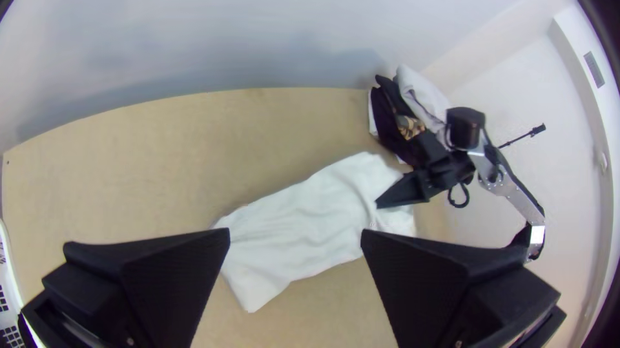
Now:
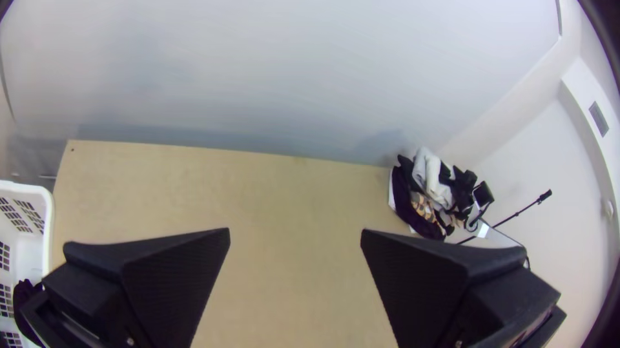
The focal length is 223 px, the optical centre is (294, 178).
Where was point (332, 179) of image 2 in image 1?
[297, 109]
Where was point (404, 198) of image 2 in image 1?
[389, 123]
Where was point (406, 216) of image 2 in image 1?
[392, 144]
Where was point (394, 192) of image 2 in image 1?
[376, 117]
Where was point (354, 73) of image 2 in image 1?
out of view
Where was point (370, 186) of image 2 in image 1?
[346, 112]
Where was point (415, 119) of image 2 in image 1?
[392, 35]
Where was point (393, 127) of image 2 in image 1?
[367, 44]
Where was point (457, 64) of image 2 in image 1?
out of view
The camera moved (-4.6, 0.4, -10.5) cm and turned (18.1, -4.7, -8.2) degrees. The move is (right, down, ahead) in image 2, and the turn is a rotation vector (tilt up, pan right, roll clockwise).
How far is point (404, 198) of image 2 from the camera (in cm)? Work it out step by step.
Same point in image 1: (389, 123)
Lens distortion: too large to triangulate
Depth: about 64.6 cm
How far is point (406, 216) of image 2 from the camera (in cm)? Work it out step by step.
Same point in image 1: (392, 144)
Lens distortion: too large to triangulate
Depth: about 65.8 cm
